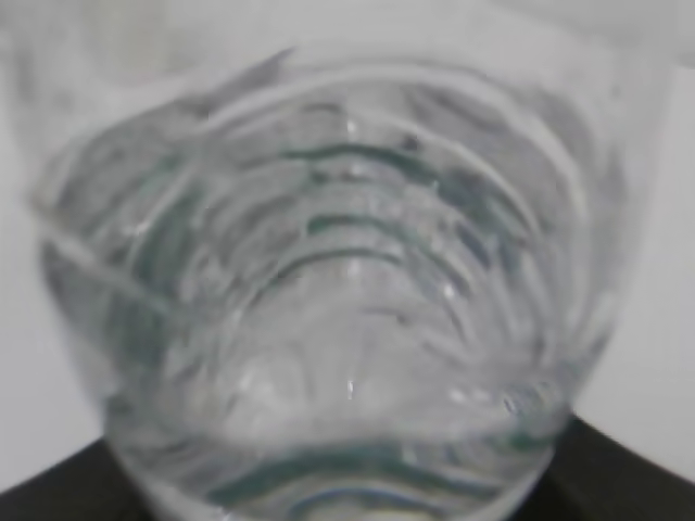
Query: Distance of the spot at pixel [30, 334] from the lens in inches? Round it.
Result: 8 inches.
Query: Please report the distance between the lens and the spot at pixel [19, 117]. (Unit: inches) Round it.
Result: 12 inches.
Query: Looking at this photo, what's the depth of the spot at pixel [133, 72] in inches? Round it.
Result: 14 inches.
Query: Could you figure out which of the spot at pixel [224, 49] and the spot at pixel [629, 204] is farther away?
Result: The spot at pixel [224, 49].
